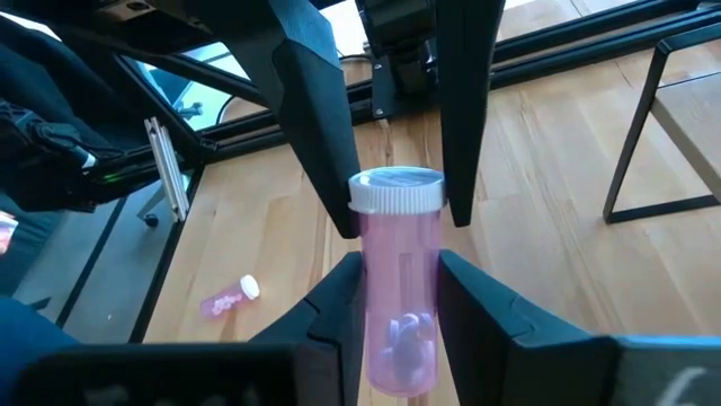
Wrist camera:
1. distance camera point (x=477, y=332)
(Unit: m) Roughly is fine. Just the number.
0.07
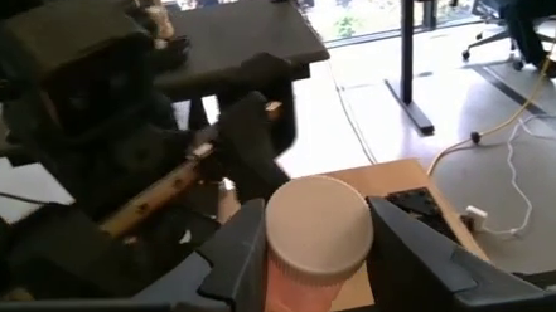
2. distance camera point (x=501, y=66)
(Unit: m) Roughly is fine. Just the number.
2.83
